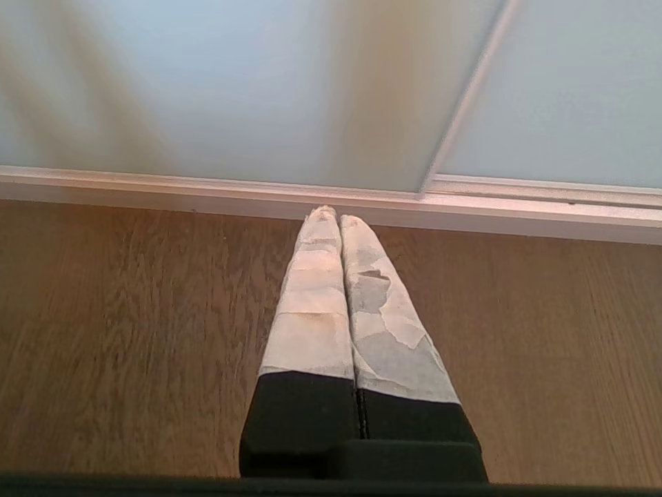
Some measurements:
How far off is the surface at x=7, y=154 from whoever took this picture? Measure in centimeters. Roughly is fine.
68

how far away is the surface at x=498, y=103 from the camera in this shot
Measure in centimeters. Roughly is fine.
56

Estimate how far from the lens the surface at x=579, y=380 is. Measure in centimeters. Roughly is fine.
74

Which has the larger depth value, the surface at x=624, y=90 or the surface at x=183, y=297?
surface at x=183, y=297

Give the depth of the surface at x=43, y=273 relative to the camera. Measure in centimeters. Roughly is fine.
72

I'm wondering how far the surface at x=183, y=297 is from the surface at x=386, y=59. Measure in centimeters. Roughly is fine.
48

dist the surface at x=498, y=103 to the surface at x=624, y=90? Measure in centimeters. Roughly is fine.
14

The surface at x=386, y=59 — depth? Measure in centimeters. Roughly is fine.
52

